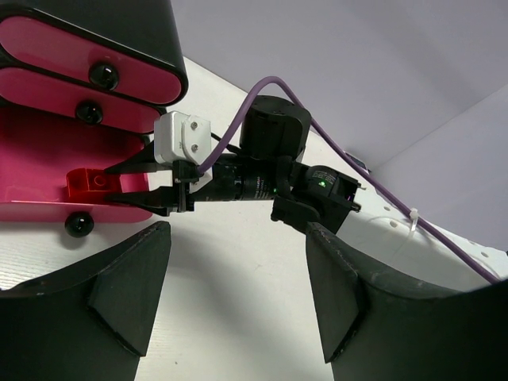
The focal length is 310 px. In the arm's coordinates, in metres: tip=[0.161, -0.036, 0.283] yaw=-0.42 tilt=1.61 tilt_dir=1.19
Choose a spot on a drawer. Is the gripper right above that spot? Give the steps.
Drawer: at (37, 44)
Spot straight below the gripper: (73, 353)
Offset right in the picture ~ -0.154 m
Offset up in the picture ~ 0.208 m
Picture right, in the arm's axes = (cos(yaw), sin(yaw)) = (cos(-0.42), sin(-0.42)) = (0.913, -0.408)
Picture up, in the arm's axes = (-sin(yaw), cos(yaw)) = (0.408, 0.913)
Move = offset right * picture right + offset up * picture up = -0.154 * (0.913, -0.408) + 0.208 * (0.408, 0.913) = (-0.056, 0.253) m
New position = tip + move = (0.161, -0.036) + (-0.056, 0.253) = (0.105, 0.217) m
Length of the move = sqrt((-0.056)**2 + 0.253**2) = 0.259 m
Lined up (within 0.02 m)? 0.259 >= 0.02, so no
